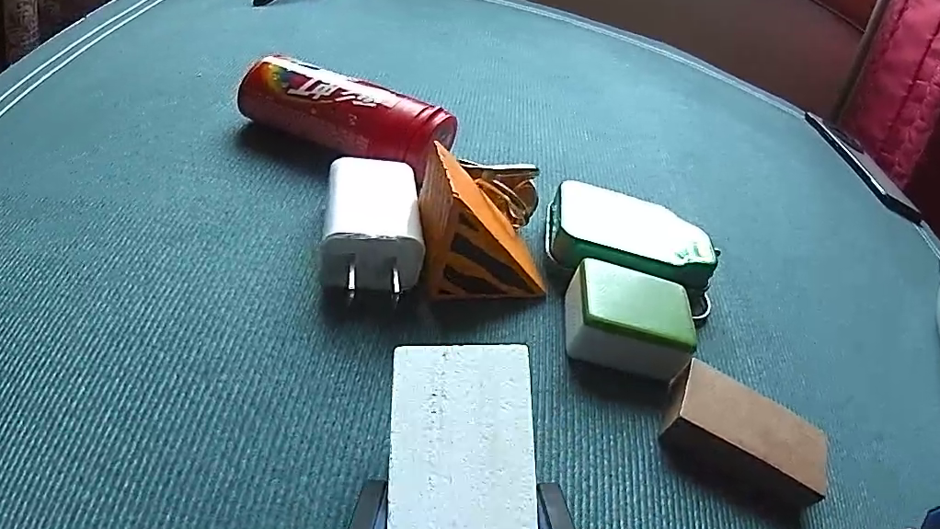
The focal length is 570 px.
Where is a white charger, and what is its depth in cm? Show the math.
Location: (372, 242)
Edges: (324, 224), (422, 234)
Apparent span = sqrt((422 - 324)^2 + (234 - 224)^2) = 99 px
True span ≈ 2.9 cm
Depth = focal length * true span / apparent span = 570 * 2.9 / 99 = 16.7 cm
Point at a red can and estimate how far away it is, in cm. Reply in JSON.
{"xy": [330, 109], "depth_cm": 20.0}
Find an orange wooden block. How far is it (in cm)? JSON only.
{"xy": [479, 255], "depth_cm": 16.6}
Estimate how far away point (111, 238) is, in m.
0.166
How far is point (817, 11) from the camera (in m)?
0.552
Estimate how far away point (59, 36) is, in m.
0.271
